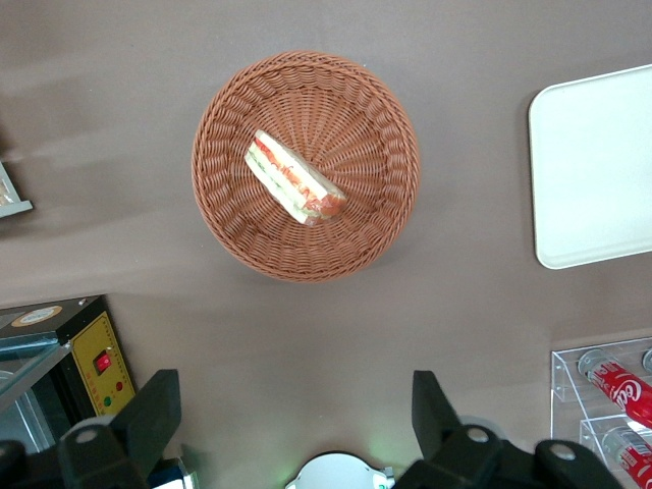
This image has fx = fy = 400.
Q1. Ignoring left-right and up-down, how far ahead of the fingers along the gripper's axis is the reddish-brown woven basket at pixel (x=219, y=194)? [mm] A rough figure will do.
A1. 390 millimetres

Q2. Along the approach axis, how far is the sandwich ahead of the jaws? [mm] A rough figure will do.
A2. 314 millimetres

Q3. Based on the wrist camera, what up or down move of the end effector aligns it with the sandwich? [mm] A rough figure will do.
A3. 81 millimetres up

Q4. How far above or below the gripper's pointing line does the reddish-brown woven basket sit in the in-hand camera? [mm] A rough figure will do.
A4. 65 millimetres up

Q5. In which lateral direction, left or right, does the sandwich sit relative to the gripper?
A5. Left

